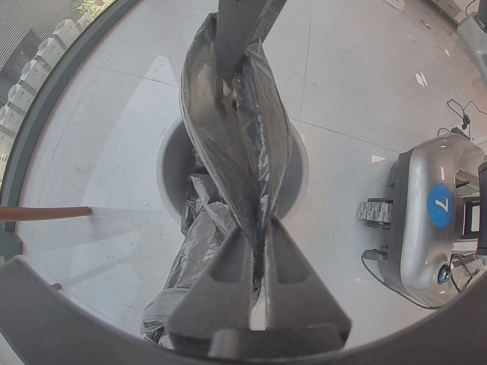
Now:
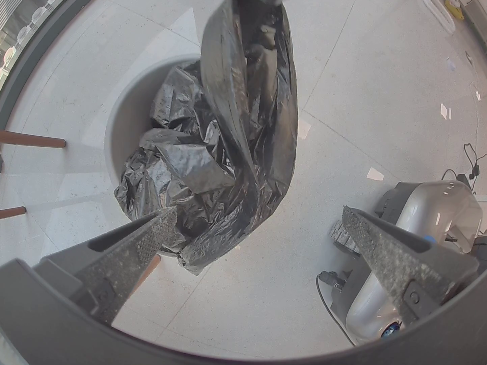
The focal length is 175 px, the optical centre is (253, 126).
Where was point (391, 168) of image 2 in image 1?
[389, 145]
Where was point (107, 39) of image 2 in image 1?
[106, 103]
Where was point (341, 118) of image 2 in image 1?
[332, 117]
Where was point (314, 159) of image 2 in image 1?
[322, 159]
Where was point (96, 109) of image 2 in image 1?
[114, 170]
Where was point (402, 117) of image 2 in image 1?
[383, 99]
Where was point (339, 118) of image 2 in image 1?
[330, 119]
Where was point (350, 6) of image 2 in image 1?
[309, 20]
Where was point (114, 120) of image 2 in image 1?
[162, 169]
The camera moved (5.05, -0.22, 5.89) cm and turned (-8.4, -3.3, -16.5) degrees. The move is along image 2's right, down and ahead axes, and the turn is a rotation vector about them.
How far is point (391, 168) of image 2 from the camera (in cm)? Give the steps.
Same point in image 1: (389, 145)
Lens distortion: too large to triangulate
Estimated depth ≈ 51.7 cm
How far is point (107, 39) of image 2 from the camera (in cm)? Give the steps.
Same point in image 1: (106, 103)
Lens distortion: too large to triangulate
Estimated depth ≈ 41.5 cm
